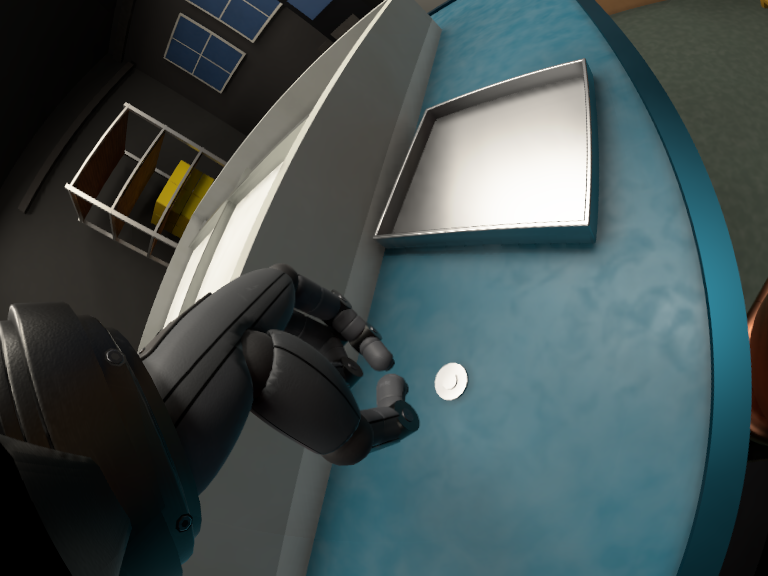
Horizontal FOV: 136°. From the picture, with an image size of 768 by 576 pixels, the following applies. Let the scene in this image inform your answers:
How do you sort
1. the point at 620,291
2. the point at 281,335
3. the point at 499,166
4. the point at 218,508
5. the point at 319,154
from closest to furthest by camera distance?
the point at 281,335
the point at 620,291
the point at 218,508
the point at 499,166
the point at 319,154

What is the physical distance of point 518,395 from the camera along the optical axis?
24.0cm

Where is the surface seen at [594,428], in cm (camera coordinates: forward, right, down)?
(18.4, 15.2, 10.1)

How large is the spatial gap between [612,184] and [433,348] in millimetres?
244

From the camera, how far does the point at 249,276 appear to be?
9.9 cm

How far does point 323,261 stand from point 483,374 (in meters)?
0.221

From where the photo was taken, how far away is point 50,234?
2926 mm

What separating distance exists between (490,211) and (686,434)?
285 millimetres

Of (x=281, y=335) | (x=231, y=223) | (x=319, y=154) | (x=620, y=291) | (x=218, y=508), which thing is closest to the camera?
(x=281, y=335)

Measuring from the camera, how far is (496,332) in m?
0.280

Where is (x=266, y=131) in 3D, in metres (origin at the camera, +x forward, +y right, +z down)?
(1.227, -0.509, -0.678)

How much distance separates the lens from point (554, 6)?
40.4cm

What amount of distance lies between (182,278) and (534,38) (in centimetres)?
236.1

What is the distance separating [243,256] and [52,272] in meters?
5.386

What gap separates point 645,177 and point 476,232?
181mm

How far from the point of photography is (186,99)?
4553mm

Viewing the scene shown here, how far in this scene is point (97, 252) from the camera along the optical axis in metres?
3.513

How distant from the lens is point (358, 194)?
0.429 m

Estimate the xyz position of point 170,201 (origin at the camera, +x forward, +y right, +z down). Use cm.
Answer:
(308.6, -246.6, -99.9)

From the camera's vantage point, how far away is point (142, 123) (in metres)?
3.988

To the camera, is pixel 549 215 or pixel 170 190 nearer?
pixel 549 215

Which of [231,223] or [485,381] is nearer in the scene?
[485,381]

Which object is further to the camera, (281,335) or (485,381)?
(485,381)
